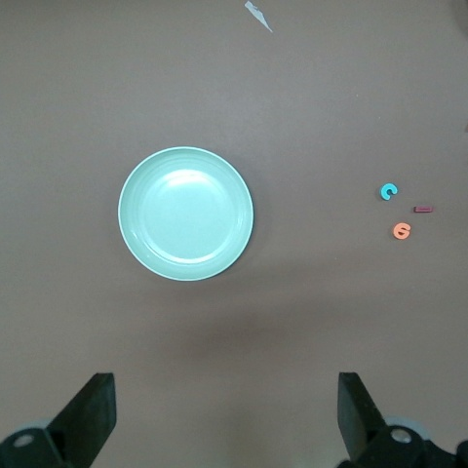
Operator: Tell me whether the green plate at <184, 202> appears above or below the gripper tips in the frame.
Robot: The green plate at <184, 202> appears above the gripper tips in the frame.
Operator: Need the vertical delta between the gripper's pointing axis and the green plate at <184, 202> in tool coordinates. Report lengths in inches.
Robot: Jog 3.2 inches up.
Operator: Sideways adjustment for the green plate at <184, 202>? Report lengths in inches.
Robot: My estimate is 3.6 inches to the left.
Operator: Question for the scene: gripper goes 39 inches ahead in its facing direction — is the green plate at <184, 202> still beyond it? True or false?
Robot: False.
